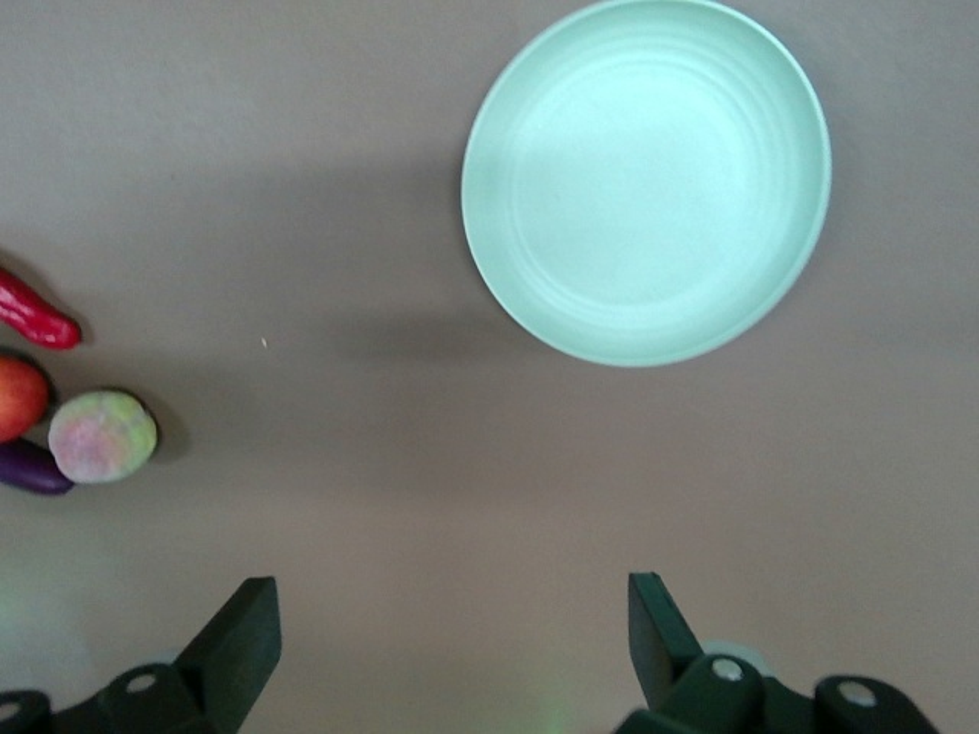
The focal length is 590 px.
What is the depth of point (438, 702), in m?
0.620
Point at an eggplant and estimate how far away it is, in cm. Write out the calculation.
Position in the image: (28, 467)
Edge pixels: (28, 489), (42, 449)
Apparent size = √((42 - 28)² + (489 - 449)²) = 42 px
Real size ≈ 3.8 cm
Depth = focal length · real size / apparent size = 590 · 3.8 / 42 = 53.4 cm
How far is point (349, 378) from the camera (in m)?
0.483
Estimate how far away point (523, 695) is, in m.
0.595
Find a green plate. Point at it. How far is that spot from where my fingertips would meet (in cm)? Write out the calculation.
Where the fingertips would meet: at (454, 584), depth ≈ 16.4 cm
Green plate: at (647, 164), depth ≈ 38.0 cm
Ahead = object depth - fingertip depth = 38.0 - 16.4 = 21.6 cm
Right of the fingertips ≈ 11.0 cm
Down from the fingertips ≈ -19.2 cm
Distance = √(ahead² + right² + down²) = √(21.6² + 11.0² + (-19.2)²) = 30.9 cm
